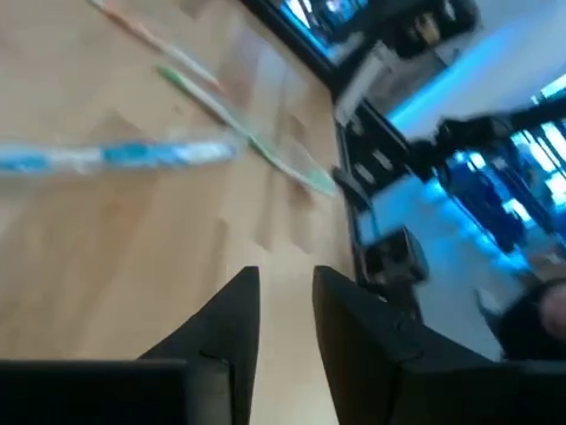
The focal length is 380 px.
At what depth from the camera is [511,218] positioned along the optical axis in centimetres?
469.1

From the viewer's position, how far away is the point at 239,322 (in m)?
0.07

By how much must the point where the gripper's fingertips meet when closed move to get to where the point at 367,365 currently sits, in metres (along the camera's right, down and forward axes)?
(0.013, 0.008, -0.040)

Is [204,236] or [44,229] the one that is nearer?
[44,229]

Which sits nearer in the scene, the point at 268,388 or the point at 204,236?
the point at 268,388

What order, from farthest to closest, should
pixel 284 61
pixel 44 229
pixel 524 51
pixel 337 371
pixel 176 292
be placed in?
pixel 524 51, pixel 284 61, pixel 176 292, pixel 44 229, pixel 337 371

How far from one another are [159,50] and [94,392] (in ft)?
1.08

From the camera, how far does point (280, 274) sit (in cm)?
25.8

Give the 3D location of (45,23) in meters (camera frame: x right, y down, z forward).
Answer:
(-0.148, -0.118, 0.227)

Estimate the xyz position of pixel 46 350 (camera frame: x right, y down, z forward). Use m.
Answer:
(-0.084, 0.049, 0.129)

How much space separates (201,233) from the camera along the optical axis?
0.22 meters

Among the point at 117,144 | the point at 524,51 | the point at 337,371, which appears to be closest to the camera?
the point at 337,371

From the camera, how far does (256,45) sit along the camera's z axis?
510mm

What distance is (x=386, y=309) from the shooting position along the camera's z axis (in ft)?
0.26

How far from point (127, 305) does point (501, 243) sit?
5.39 metres

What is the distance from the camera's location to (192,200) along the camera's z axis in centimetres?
23.6

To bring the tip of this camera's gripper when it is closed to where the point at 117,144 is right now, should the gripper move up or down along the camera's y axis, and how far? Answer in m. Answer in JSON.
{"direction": "up", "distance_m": 0.059}

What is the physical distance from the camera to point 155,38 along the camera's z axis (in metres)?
0.32

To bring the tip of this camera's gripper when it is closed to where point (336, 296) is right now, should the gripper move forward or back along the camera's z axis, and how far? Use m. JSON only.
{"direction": "back", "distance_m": 0.025}

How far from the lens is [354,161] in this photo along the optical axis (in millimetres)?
741

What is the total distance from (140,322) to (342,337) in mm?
112

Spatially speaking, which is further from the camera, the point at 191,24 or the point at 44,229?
the point at 191,24

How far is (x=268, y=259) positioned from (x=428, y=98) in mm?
4229

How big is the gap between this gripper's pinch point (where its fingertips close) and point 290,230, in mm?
192

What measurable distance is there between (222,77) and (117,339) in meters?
0.29

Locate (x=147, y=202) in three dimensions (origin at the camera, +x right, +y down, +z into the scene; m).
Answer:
(-0.075, -0.006, 0.206)

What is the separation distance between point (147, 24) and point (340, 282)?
32.0 cm
